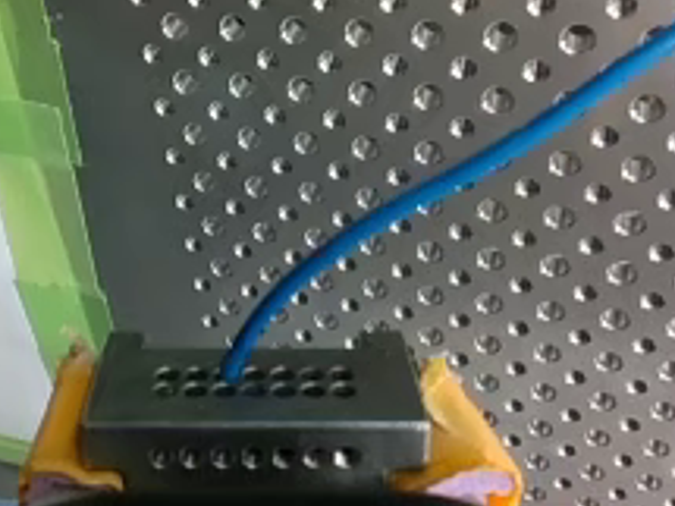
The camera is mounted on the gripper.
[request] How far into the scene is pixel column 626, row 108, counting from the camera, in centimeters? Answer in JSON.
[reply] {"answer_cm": 27.7}
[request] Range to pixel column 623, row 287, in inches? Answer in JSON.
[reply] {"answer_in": 12.5}
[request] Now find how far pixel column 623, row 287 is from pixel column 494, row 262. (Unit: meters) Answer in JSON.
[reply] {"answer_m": 0.041}
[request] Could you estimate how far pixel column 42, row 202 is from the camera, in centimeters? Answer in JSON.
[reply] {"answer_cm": 36.6}
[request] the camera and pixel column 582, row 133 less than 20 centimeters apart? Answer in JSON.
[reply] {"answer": false}
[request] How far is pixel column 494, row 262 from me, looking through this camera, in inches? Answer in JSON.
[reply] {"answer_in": 12.9}
